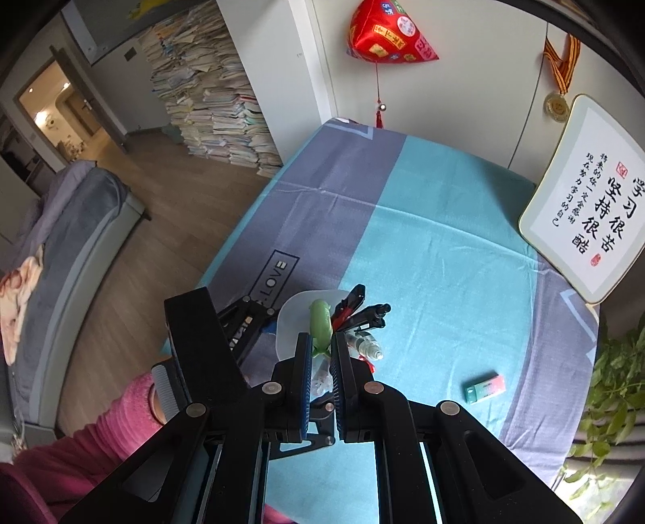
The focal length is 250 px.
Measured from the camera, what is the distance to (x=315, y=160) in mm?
393

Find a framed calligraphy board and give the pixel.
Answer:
(585,202)

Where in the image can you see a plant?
[613,387]

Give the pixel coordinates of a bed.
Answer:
(61, 250)

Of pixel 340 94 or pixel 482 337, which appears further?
pixel 340 94

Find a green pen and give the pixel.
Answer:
(321, 323)

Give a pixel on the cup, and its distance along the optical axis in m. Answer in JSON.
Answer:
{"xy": [294, 323], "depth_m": 0.184}

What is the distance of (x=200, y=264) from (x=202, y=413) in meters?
1.07

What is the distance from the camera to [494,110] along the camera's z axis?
0.37 meters

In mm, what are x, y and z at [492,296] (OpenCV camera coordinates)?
(210, 25, 250)

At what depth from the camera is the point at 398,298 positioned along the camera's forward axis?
0.900 ft

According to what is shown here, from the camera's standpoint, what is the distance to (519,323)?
0.23m

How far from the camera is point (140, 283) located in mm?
1043

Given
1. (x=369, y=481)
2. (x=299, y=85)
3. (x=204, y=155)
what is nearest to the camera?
(x=369, y=481)

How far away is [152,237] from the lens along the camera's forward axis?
1163 millimetres

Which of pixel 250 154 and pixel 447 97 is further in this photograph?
pixel 250 154

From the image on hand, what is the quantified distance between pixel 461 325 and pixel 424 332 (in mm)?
46

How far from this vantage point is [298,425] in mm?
67

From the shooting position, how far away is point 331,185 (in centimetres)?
36.2

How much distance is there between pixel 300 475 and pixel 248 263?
0.28 metres

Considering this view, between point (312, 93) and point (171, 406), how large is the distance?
0.72 m

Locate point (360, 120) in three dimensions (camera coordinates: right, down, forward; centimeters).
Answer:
(11.7, -45.4, 62.0)
